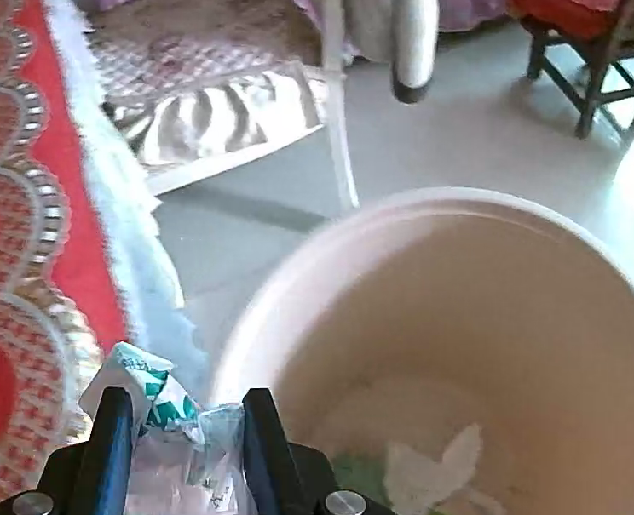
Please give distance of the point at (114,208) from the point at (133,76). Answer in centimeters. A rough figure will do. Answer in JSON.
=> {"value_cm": 49}
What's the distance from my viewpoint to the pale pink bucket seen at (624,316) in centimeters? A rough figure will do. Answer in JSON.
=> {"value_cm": 27}
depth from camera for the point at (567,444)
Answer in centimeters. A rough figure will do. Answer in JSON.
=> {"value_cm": 35}
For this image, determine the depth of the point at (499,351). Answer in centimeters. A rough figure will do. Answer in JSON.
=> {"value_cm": 40}
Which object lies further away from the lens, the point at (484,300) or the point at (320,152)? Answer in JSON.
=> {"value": "point at (320,152)"}
